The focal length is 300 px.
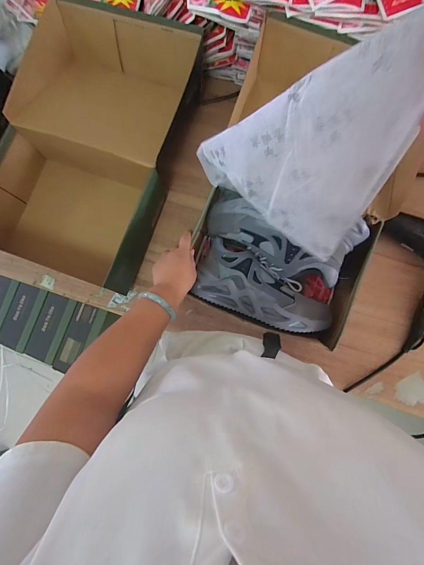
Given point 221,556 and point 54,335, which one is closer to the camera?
point 221,556

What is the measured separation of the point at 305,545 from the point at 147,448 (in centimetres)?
11.2

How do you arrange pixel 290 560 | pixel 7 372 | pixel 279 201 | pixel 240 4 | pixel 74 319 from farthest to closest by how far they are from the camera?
1. pixel 7 372
2. pixel 74 319
3. pixel 240 4
4. pixel 279 201
5. pixel 290 560

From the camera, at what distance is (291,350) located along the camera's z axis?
2.146ft

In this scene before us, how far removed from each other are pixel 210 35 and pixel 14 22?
1.621 feet

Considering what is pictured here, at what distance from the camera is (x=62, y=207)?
71.1 cm

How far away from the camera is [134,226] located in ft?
1.893

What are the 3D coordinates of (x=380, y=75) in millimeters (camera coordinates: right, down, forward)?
(127, -156, 229)

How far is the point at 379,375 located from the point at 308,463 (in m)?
0.520

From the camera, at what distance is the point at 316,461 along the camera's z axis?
0.638 ft

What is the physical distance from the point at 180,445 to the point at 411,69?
30.5 centimetres

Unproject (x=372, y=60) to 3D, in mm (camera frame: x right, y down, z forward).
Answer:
(124, -172, 235)

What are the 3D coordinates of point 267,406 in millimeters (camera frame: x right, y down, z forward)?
(44, 98, 238)

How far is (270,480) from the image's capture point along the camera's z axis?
18.6 cm

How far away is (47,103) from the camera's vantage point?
2.193 feet

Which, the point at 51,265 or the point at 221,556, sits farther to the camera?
the point at 51,265

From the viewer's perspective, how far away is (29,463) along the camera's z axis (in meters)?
0.244

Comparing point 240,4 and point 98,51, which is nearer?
point 240,4

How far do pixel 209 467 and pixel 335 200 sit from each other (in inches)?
10.38

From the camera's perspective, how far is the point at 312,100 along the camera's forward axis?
284 millimetres

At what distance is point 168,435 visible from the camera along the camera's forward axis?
0.221m

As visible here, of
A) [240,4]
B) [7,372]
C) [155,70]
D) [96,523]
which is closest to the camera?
[96,523]

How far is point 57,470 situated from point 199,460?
13.1 cm
